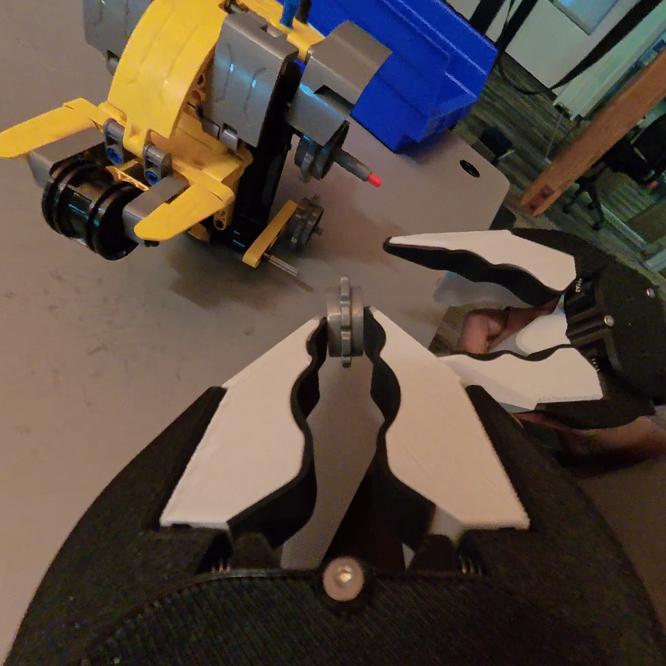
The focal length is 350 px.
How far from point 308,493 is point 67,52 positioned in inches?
14.51

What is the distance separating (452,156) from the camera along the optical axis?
0.497 metres

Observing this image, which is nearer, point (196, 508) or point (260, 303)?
point (196, 508)

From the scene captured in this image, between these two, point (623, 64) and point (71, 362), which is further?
point (623, 64)

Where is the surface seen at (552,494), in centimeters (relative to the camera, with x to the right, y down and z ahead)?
(4.2, 3.1, 6.4)

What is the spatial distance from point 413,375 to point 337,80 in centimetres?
12.3

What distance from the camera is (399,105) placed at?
0.388 meters

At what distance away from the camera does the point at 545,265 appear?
0.175 metres

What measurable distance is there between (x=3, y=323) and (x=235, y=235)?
0.115 m

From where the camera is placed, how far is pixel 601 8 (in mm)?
4657

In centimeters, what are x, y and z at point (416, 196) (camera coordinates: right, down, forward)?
(9.2, -14.5, 39.0)

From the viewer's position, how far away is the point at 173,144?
0.161 metres

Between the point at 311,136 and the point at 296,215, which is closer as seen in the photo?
the point at 311,136

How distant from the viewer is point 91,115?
15.2 centimetres

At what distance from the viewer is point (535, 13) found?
5052 mm

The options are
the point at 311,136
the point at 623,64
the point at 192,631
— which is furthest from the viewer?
the point at 623,64

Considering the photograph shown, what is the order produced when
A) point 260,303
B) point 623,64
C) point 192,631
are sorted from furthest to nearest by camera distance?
point 623,64, point 260,303, point 192,631

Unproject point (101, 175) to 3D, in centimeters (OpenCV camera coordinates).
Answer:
(-8.5, -5.8, 14.0)

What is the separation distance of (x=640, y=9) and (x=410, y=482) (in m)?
1.674

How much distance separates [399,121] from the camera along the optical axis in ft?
1.299

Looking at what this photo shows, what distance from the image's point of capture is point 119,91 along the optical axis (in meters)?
0.138

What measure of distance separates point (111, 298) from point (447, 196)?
369 mm

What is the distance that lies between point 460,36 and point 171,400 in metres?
0.579
